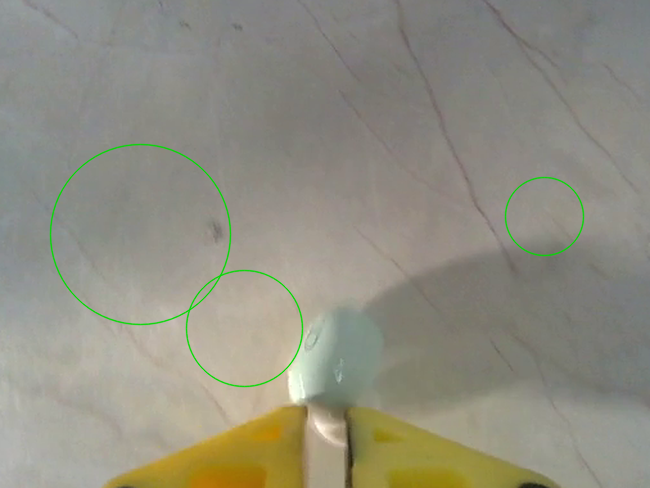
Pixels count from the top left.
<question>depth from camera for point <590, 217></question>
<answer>roughly 97 millimetres</answer>
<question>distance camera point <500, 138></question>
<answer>roughly 99 millimetres</answer>
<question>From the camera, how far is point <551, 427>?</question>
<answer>roughly 100 millimetres</answer>
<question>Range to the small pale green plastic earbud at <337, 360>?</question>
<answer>roughly 101 millimetres</answer>
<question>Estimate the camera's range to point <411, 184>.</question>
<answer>roughly 102 millimetres</answer>
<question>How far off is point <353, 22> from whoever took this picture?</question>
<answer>roughly 102 millimetres</answer>
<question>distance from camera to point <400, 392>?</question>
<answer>roughly 104 millimetres</answer>
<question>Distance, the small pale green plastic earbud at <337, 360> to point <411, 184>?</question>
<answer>roughly 38 millimetres</answer>
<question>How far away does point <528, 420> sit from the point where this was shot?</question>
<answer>roughly 100 millimetres</answer>
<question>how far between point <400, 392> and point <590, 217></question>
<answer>roughly 51 millimetres</answer>
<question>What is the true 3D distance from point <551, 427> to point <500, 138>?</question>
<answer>roughly 58 millimetres</answer>
